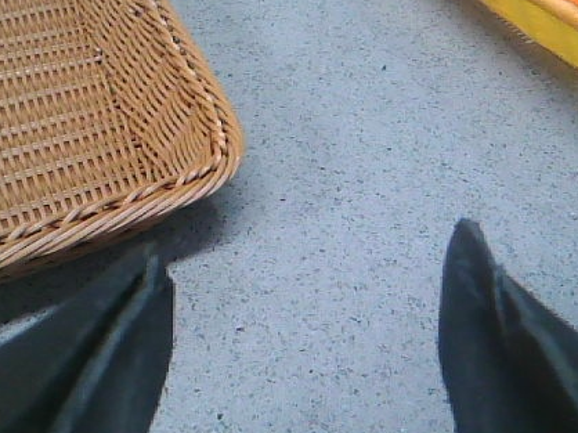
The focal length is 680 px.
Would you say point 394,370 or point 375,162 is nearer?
point 394,370

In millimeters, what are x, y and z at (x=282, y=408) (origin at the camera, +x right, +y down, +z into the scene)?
(-2, 84, 311)

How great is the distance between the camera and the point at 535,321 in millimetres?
88

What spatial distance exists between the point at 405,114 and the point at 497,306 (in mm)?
345

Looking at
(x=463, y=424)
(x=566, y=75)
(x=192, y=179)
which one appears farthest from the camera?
(x=566, y=75)

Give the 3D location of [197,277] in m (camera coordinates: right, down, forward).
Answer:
(-0.046, 0.030, 0.349)

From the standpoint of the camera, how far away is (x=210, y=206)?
37.6cm

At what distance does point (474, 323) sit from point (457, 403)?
1.6 centimetres

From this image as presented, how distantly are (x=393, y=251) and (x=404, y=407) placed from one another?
0.084m

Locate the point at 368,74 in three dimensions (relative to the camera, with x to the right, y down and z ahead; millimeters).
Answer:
(54, -97, 452)

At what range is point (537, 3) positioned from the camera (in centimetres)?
40.2

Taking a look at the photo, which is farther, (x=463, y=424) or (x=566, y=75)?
(x=566, y=75)

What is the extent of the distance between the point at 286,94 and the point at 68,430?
1.214 ft

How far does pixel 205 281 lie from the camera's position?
0.348 meters

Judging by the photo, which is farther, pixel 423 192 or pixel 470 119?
pixel 470 119

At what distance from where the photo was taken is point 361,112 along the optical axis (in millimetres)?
428

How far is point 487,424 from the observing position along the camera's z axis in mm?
99

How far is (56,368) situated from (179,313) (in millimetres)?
261

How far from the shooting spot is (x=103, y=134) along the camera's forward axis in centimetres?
39.0

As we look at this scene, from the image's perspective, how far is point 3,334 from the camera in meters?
0.327

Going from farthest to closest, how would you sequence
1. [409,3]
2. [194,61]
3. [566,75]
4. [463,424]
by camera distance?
[409,3] → [566,75] → [194,61] → [463,424]

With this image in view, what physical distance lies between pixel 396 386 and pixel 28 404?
0.264 m

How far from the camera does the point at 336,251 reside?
362 mm
